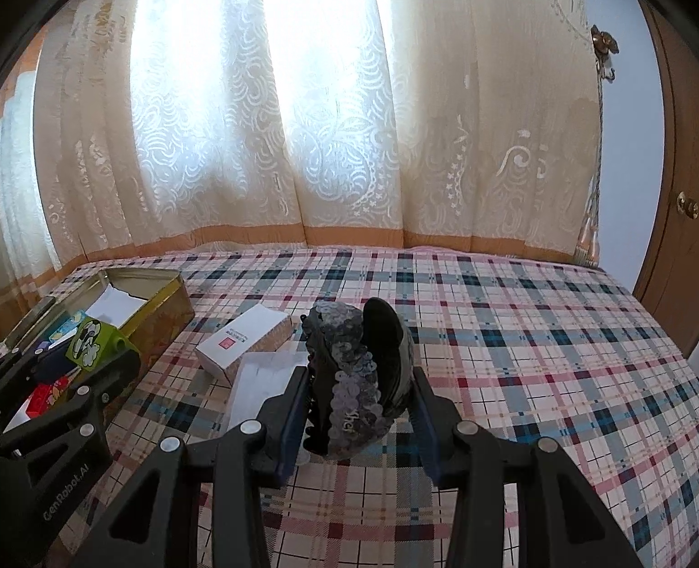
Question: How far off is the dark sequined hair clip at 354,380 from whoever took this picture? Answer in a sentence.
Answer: The dark sequined hair clip at 354,380 has a depth from the camera of 0.103 m.

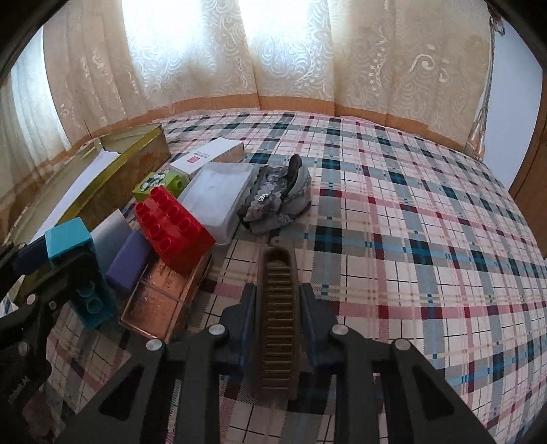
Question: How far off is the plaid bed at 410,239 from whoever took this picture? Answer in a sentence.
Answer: The plaid bed at 410,239 has a depth from the camera of 0.155 m.

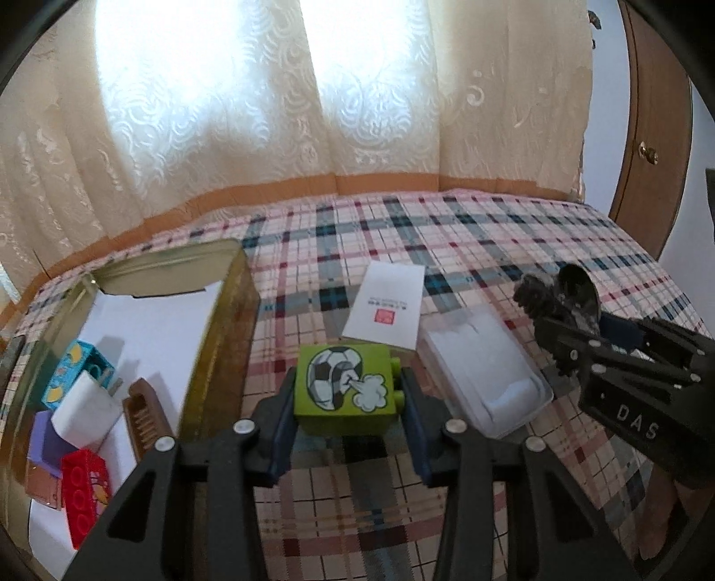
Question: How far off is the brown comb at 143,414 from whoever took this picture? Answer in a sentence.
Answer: The brown comb at 143,414 has a depth from the camera of 0.115 m.

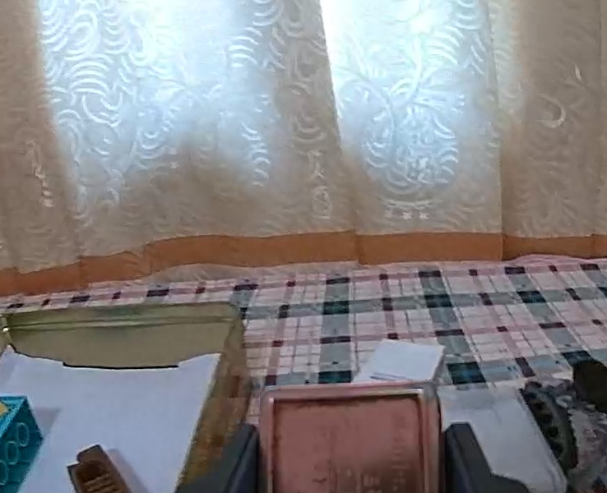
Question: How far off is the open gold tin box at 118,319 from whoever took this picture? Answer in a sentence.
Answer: The open gold tin box at 118,319 has a depth from the camera of 0.327 m.

